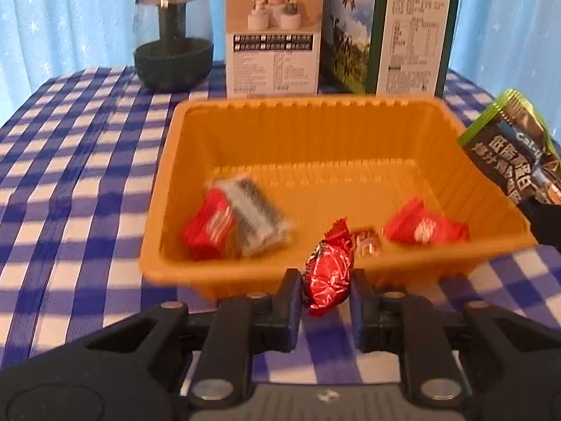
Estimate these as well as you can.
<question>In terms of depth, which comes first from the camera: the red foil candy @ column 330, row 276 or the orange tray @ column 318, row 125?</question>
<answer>the red foil candy</answer>
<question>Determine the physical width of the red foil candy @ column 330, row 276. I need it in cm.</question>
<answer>1.9 centimetres</answer>
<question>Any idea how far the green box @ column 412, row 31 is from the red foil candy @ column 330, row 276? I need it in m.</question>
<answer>0.412 metres</answer>
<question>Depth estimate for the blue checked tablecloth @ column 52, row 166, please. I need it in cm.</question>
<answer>36.2 centimetres</answer>
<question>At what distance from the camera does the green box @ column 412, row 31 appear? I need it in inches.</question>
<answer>18.4 inches</answer>
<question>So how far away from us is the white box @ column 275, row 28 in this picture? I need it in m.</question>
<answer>0.500 metres</answer>
